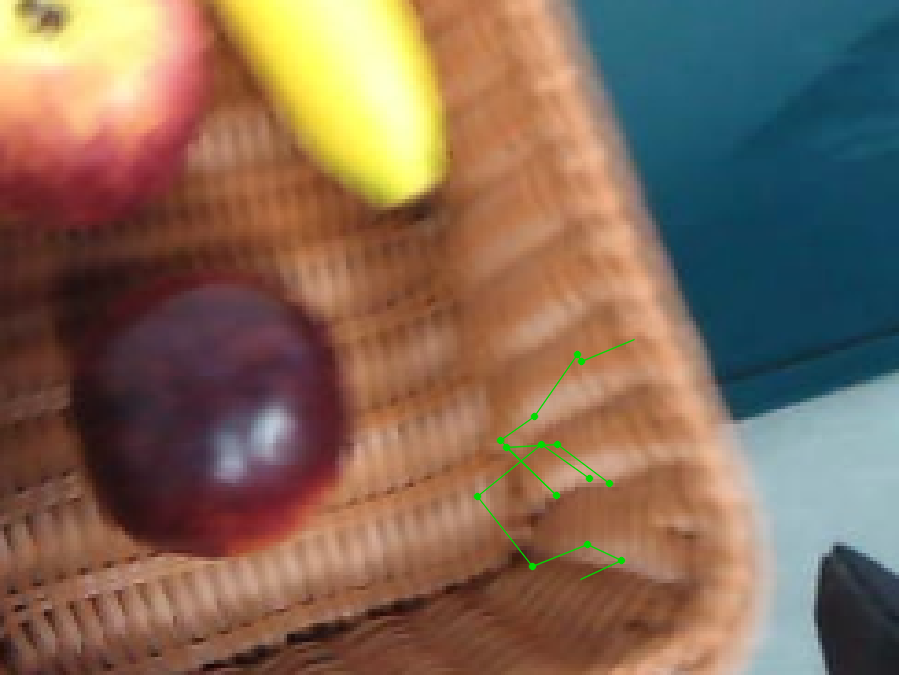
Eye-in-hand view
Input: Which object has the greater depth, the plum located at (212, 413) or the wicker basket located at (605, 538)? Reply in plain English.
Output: It would be the wicker basket.
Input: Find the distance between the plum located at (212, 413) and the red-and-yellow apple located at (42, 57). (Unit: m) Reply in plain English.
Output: That's roughly 0.079m.
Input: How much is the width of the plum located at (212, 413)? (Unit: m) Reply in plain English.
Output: The plum located at (212, 413): about 0.059m.
